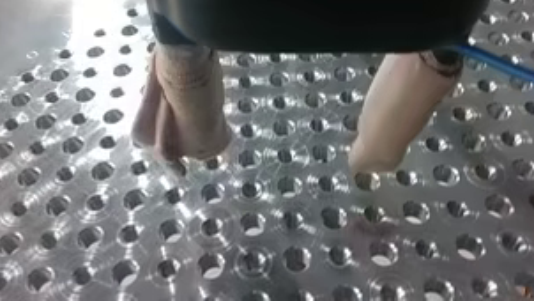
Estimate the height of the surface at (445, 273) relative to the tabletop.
0.0 cm
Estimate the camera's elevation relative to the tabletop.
16.6 cm
